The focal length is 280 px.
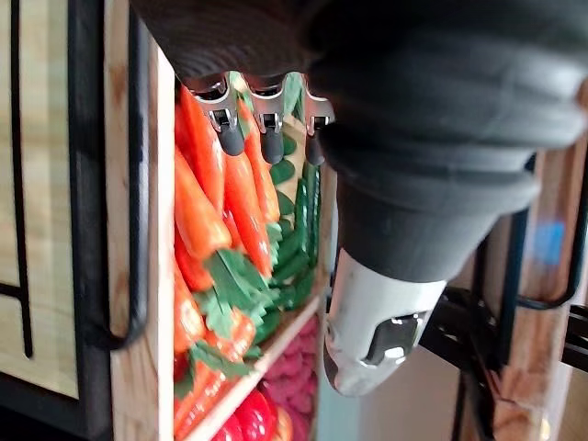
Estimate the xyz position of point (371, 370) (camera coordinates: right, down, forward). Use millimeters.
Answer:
(22, 44, 88)

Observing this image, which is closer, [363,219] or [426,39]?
[426,39]

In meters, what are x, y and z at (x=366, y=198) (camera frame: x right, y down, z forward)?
(0.014, -0.007, 0.062)

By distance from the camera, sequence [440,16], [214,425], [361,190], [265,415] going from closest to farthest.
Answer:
[440,16]
[361,190]
[214,425]
[265,415]

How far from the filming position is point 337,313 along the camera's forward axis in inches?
3.35

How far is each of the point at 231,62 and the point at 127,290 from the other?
0.664ft

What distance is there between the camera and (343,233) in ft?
0.243

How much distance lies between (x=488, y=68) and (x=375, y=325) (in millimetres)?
63

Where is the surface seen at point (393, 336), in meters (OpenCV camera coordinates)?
(0.026, 0.031, 0.080)

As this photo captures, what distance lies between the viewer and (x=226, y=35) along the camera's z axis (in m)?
0.070

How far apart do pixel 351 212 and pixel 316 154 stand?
0.388 feet

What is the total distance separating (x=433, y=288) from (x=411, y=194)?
30 millimetres

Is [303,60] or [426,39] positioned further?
[303,60]

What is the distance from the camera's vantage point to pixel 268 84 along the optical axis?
13.3 centimetres

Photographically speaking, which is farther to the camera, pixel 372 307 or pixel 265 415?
pixel 265 415

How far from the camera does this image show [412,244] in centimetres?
6.2

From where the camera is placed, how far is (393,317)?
7.5cm

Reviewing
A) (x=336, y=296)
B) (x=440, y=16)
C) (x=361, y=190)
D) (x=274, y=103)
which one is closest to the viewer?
(x=440, y=16)

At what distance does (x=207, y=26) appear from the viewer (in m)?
0.068

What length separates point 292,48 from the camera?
64mm

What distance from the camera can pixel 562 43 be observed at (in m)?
0.041

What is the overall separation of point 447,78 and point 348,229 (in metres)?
0.037

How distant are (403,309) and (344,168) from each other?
41 mm
